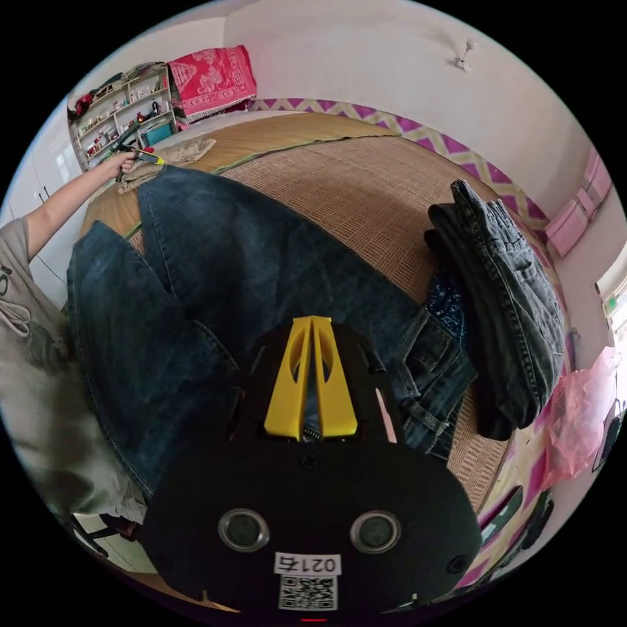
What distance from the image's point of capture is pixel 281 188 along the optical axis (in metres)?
0.424

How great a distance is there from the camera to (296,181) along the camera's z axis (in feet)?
1.464

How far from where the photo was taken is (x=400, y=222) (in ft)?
1.333

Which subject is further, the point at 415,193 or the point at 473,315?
the point at 415,193

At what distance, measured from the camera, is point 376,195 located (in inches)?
17.88

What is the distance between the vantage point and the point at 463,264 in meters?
0.250

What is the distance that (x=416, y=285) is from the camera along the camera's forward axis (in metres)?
0.319

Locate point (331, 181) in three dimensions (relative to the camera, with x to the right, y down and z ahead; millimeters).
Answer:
(44, -413, 465)

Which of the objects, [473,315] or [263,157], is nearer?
[473,315]

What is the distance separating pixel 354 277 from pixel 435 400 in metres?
0.208

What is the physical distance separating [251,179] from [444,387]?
0.670m

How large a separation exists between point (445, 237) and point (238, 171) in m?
0.625

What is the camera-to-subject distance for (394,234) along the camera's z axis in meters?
0.380

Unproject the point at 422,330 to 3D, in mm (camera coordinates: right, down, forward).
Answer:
(150, 17, 238)

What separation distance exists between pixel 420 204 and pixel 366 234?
0.313 m

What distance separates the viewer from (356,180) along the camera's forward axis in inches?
19.14

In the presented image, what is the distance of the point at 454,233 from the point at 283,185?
445 mm

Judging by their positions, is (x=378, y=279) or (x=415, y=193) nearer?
(x=378, y=279)

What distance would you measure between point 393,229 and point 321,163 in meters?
0.401

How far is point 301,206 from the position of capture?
0.390 m

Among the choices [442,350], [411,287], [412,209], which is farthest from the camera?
[412,209]

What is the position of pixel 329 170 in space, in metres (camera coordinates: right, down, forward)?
(0.043, -0.492, 0.499)

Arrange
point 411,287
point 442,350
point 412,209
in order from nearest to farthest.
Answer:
1. point 442,350
2. point 411,287
3. point 412,209
